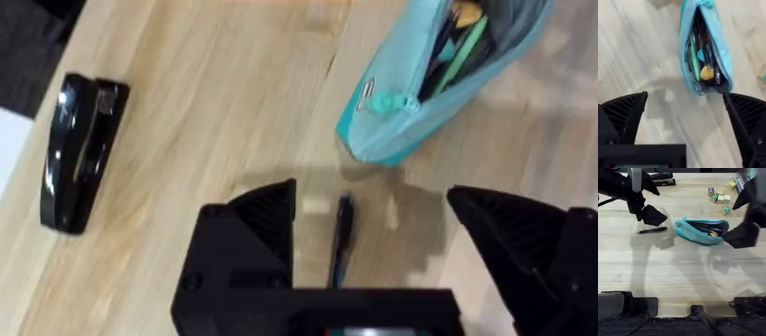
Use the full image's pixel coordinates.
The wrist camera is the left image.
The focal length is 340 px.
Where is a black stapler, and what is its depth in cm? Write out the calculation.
Pixel: (80, 148)
Opposite edges: (55, 229), (98, 78)
Apparent size = √((98 − 55)² + (229 − 78)²) = 157 px
Physical size ≈ 16.7 cm
Distance = focal length × physical size ÷ apparent size = 340 × 16.7 ÷ 157 = 36.2 cm
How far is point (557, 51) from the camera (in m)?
0.362
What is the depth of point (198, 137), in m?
0.389
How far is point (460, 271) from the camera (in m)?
0.345
